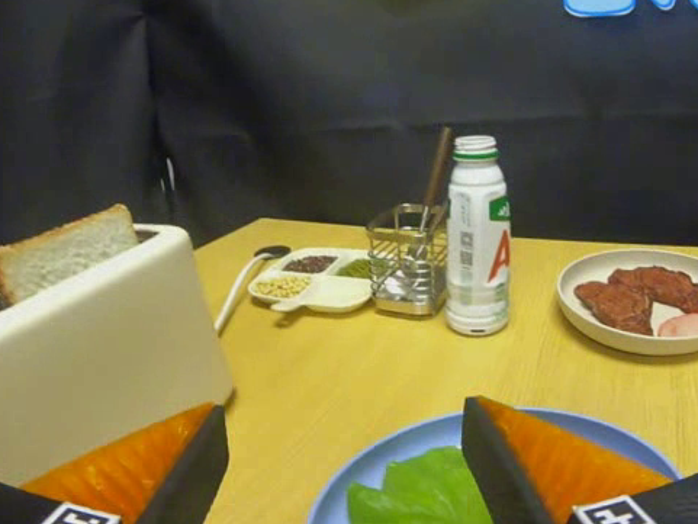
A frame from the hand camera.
In the actual world, the point at (x=111, y=293) is how far from the white bottle at (x=478, y=240)?
(a) 147 millimeters
(b) 294 millimeters
Answer:
(b) 294 millimeters
From the camera, how far is the white bottle at (x=478, y=240)?
(a) 203 millimeters
(b) 793 millimeters
(c) 401 millimeters
(d) 103 millimeters
Answer:
(c) 401 millimeters
Need to know the nearer one: the point at (x=421, y=42) or the point at (x=218, y=305).
(a) the point at (x=218, y=305)
(b) the point at (x=421, y=42)
Answer:
(a) the point at (x=218, y=305)
Checking: how far is the point at (x=443, y=29) from my camera right now?
(a) 678 millimeters
(b) 1035 millimeters
(c) 444 millimeters
Answer:
(a) 678 millimeters
how far is it the point at (x=421, y=42) to the point at (x=443, y=29)
(a) 45 millimeters
(b) 74 millimeters
(c) 120 millimeters
Answer:
(a) 45 millimeters
what is distance between the point at (x=218, y=305) and the point at (x=600, y=113)
(a) 1012 millimeters
(b) 390 millimeters
(c) 629 millimeters
(d) 242 millimeters
Answer:
(c) 629 millimeters
For this image, determine the depth of the point at (x=116, y=153).
(a) 919 millimeters
(b) 1482 millimeters
Answer:
(a) 919 millimeters
